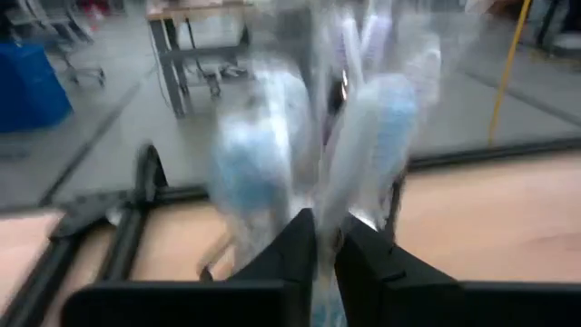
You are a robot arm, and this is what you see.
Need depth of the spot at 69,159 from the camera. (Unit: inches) 79.8
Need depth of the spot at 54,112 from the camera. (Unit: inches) 98.8
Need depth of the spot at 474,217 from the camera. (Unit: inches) 11.7
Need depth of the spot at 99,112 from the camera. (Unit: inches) 104.5
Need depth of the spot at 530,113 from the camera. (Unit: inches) 90.3
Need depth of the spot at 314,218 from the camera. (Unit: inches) 3.6
